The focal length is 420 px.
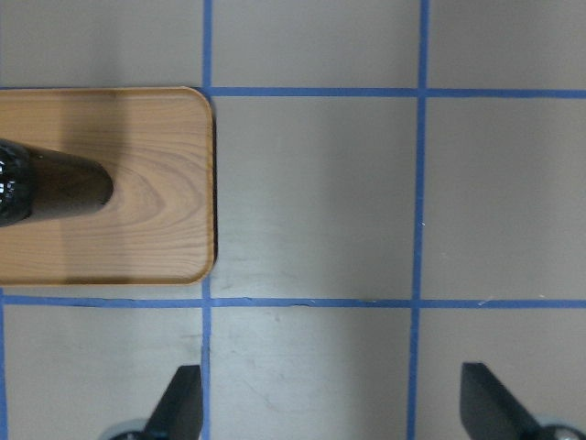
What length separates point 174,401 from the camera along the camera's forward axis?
12.1 cm

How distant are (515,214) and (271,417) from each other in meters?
0.368

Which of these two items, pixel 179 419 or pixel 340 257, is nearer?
pixel 179 419

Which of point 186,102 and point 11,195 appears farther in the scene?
point 186,102

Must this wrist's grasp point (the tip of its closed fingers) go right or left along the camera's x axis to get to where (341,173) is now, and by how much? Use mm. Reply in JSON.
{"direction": "right", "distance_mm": 39}

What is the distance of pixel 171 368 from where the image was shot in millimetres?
495

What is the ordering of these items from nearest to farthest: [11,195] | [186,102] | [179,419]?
[179,419] → [11,195] → [186,102]

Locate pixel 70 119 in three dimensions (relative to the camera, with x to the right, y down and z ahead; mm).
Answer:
(-257, -112, 478)

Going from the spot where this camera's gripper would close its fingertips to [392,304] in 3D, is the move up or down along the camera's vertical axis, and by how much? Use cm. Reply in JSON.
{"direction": "down", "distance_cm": 4.0}

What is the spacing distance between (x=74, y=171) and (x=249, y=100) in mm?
196

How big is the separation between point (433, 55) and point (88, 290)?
0.475 meters

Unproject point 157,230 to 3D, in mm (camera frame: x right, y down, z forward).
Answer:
(-160, 13, 482)

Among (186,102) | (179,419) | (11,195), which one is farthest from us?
(186,102)

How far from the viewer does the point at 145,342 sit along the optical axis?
1.617ft

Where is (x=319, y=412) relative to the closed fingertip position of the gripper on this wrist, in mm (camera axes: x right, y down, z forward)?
(14, 168, 337)

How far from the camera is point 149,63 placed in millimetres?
475

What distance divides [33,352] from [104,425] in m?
0.120

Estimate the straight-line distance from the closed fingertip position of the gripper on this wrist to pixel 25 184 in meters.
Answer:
0.293

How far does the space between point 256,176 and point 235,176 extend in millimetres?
24

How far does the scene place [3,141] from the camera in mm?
328

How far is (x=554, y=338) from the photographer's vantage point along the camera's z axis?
49.1 cm

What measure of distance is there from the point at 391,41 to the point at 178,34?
23.8 centimetres

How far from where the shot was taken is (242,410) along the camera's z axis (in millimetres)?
497

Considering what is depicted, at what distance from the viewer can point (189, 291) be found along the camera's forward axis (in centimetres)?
48.9

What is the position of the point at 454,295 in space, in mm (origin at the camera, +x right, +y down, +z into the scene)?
(182, 88, 488)

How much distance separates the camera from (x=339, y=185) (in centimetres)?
48.2
